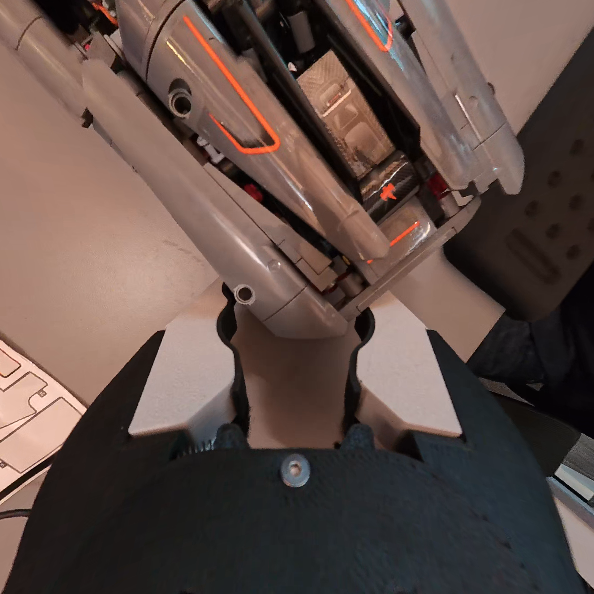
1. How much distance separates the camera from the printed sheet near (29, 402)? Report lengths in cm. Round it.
15 centimetres
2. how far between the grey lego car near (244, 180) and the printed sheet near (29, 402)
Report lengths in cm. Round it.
18 centimetres
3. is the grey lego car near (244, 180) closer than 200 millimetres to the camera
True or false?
true
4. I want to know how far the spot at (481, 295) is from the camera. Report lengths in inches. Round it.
7 inches
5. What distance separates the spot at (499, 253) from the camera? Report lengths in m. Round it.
0.16 metres
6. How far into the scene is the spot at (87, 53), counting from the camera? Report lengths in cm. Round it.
7 centimetres
